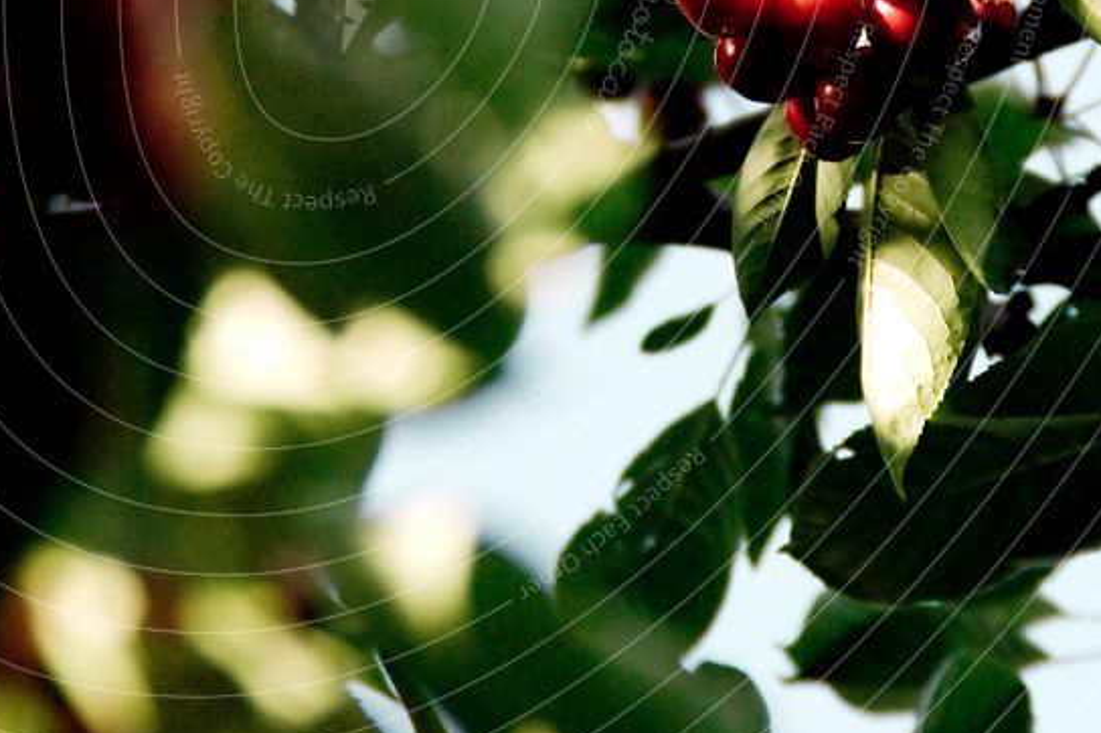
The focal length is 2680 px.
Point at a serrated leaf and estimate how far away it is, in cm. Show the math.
Position in the image: (907, 304)
Edges: (899, 486), (907, 134)
Span in pixels = sqrt((907 - 899)**2 + (486 - 134)**2) = 352 px
Physical span ~ 7.4 cm
Depth = focal length * physical span / span in pixels = 2680 * 7.4 / 352 = 56.3 cm
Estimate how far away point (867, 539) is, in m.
0.649
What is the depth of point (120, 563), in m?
0.670
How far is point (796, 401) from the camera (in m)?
0.741
